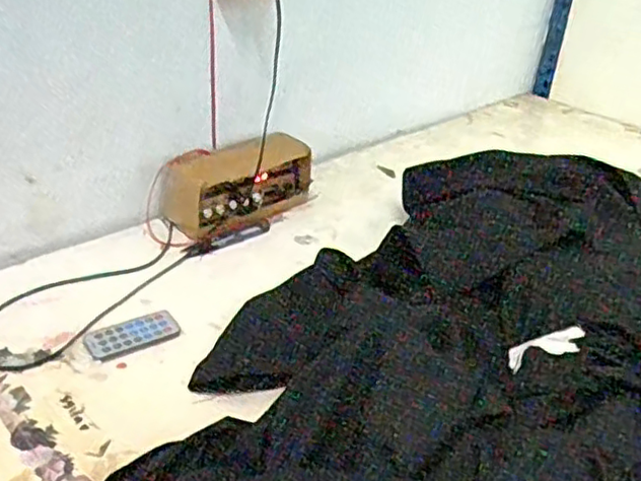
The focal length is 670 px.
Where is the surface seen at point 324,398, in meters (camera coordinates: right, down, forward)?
(0.002, 0.117, 0.494)

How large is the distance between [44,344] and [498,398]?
401mm

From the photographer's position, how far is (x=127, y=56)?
719 millimetres

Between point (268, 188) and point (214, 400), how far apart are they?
12.72 inches

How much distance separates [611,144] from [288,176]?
1.884 ft

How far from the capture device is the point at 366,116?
3.446 ft

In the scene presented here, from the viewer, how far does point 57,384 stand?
56.9cm

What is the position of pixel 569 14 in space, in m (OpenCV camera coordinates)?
(0.446, -0.405, 1.211)

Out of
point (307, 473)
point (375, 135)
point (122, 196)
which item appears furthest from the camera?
point (375, 135)

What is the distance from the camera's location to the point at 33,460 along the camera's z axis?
505 millimetres

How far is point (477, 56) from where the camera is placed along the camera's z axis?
118.5 cm

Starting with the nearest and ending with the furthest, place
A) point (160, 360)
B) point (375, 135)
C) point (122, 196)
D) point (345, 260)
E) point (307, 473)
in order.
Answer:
point (307, 473) < point (160, 360) < point (345, 260) < point (122, 196) < point (375, 135)

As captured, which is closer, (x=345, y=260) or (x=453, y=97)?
(x=345, y=260)

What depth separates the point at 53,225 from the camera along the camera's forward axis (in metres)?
0.74

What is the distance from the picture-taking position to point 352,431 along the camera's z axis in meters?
0.47

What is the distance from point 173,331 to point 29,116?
0.26 m

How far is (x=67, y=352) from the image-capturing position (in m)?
0.60

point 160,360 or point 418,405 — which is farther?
point 160,360

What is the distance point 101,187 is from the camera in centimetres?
76.5

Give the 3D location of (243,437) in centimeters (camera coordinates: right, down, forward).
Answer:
(-5.6, 14.3, 48.0)

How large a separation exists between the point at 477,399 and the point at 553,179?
1.180 ft

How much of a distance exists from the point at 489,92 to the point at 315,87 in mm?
425

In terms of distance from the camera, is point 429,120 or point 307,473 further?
point 429,120
